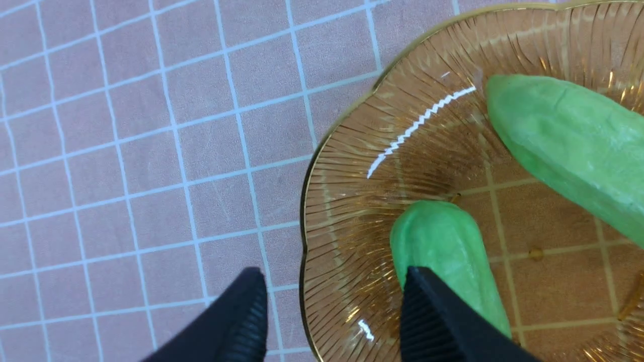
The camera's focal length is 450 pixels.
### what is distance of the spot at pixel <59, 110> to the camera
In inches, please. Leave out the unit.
13.3

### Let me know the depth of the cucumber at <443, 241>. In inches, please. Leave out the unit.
8.4

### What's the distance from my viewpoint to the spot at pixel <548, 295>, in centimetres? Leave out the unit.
24.2

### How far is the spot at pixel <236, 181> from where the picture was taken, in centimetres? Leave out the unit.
29.8

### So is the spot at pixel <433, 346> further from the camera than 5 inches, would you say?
nope

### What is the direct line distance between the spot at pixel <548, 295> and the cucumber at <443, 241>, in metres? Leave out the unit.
0.076

